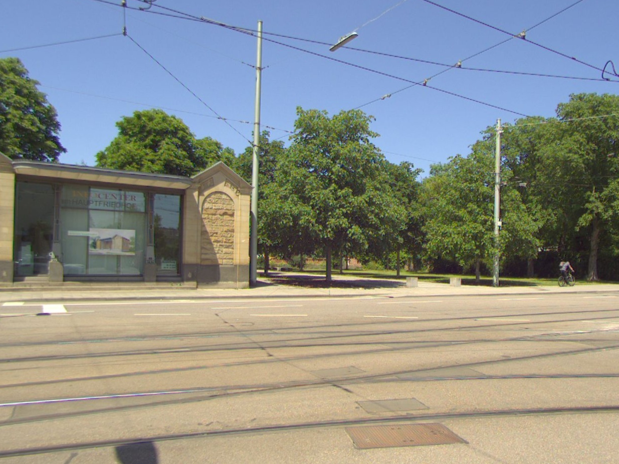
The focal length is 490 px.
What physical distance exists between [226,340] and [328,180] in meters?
17.7

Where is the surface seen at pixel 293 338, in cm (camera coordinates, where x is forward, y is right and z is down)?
(871, -27, 182)

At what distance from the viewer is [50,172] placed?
19.1 meters

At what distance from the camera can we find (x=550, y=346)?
8333 millimetres

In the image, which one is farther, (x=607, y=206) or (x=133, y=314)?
(x=607, y=206)

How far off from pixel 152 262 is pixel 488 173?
72.1 feet

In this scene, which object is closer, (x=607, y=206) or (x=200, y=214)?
(x=200, y=214)

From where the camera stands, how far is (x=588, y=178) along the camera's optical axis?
36820 mm

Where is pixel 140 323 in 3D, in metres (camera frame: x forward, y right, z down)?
(10.13, -3.44, 1.81)

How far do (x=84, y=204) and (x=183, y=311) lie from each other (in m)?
10.3

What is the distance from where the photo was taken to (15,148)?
104ft

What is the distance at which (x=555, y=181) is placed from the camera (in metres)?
37.0

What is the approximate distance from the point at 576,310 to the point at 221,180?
48.9 feet

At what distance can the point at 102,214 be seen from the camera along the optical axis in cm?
2044

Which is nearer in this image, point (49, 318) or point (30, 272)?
point (49, 318)

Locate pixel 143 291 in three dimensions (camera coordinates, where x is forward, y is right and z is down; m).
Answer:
(18.43, -6.12, 2.14)

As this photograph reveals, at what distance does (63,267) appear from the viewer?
1967 cm

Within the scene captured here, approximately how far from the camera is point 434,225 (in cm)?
3285

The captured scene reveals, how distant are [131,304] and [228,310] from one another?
10.1ft

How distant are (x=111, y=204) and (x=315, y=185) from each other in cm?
978

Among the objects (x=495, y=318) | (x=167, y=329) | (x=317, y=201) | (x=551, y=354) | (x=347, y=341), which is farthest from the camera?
(x=317, y=201)

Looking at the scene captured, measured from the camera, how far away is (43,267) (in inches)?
758

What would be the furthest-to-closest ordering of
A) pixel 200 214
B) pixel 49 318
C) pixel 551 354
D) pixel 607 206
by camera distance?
1. pixel 607 206
2. pixel 200 214
3. pixel 49 318
4. pixel 551 354
